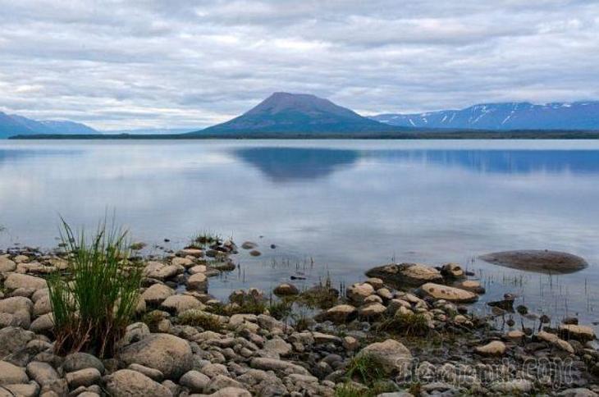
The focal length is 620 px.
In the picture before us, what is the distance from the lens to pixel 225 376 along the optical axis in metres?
8.25

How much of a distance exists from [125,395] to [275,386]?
6.54 ft

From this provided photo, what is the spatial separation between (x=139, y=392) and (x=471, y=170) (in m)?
65.4

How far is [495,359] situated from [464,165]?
70.4 metres

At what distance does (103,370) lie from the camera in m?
7.73

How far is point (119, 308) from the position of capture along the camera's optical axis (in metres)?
8.39

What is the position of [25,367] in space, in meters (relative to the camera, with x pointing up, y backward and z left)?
(-2.06, -7.54, 3.33)

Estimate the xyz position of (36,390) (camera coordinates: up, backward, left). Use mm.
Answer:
(-2131, -6898, 2925)

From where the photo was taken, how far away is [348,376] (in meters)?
9.30

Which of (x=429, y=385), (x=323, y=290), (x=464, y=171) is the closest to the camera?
(x=429, y=385)

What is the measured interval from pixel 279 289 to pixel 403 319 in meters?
4.18

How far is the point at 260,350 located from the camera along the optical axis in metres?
10.2

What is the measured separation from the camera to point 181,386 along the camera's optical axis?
7848mm

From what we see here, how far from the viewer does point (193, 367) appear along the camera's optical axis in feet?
27.4

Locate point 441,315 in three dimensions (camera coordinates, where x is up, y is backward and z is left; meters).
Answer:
(-2.48, -13.17, -3.02)

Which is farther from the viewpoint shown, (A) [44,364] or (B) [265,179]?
(B) [265,179]

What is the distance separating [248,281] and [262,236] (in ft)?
25.7

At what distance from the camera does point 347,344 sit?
439 inches

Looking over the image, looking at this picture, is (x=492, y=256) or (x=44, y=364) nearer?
(x=44, y=364)

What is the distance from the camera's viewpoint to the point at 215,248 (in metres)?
21.7

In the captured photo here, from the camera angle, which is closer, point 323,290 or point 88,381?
point 88,381

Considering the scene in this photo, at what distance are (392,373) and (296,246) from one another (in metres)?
13.1

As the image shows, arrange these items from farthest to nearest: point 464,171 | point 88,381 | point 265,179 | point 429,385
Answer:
point 464,171
point 265,179
point 429,385
point 88,381
